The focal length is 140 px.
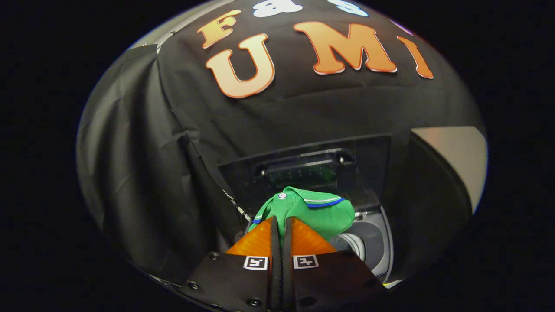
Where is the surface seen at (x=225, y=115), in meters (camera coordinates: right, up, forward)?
(-0.257, 0.228, 0.575)

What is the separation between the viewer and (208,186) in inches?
27.29

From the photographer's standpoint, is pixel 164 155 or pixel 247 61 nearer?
pixel 247 61

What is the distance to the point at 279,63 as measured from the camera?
40.5 centimetres

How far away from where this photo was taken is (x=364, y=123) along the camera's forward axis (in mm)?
489

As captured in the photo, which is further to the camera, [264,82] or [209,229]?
[209,229]

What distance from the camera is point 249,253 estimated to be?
7.0 centimetres

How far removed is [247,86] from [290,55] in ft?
0.744

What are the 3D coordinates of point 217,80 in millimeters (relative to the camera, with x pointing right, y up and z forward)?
(-280, 390, 471)

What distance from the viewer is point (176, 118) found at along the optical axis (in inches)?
22.42

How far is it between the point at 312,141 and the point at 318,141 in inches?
0.97

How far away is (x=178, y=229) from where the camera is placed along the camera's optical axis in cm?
44.3

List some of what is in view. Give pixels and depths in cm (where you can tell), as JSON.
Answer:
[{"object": "washing machine", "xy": [376, 242], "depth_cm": 22.2}, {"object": "green shirt", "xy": [310, 210]}, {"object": "pale wall strip", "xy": [459, 160]}]

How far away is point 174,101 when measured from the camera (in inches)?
19.94

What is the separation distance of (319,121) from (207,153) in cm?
58.4

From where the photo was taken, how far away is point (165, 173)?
490mm

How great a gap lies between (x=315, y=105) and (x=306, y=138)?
6.67 inches

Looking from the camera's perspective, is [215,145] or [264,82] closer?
[264,82]
